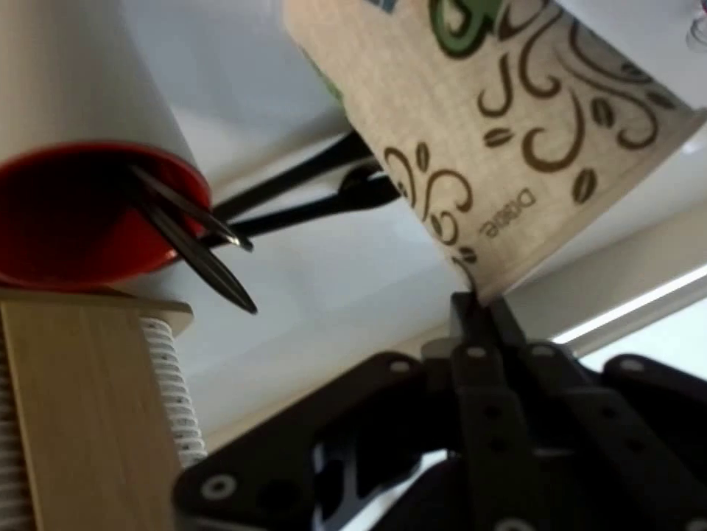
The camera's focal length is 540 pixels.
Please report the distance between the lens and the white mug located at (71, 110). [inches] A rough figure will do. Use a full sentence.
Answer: Measured from the camera, the white mug located at (71, 110) is 7 in away.
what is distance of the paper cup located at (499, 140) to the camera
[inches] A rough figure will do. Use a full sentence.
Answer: Along the camera's viewing axis, the paper cup located at (499, 140) is 5 in out.
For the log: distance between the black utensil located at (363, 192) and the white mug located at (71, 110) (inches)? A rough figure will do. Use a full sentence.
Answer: Measured point to point, the black utensil located at (363, 192) and the white mug located at (71, 110) are 11 in apart.
